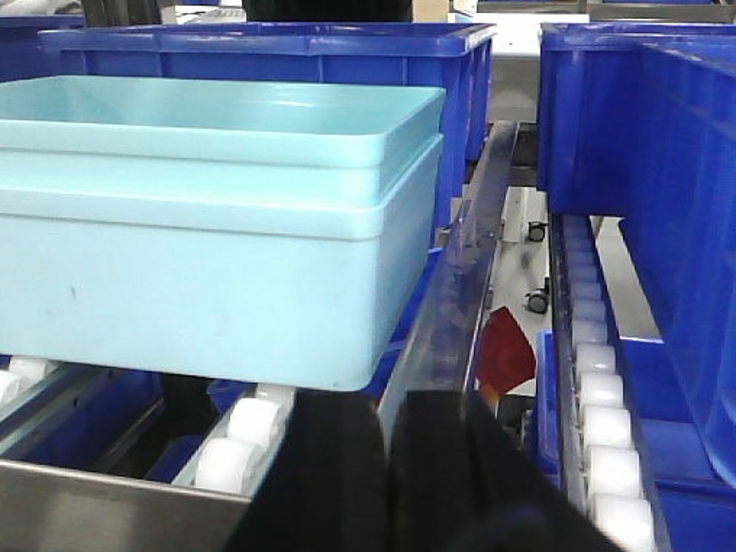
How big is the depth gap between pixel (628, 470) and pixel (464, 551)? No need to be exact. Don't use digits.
Two hundred thirty-one millimetres.
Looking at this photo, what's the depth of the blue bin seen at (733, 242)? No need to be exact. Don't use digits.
Three hundred fourteen millimetres.
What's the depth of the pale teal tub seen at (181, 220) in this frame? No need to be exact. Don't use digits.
Three hundred thirty-five millimetres.
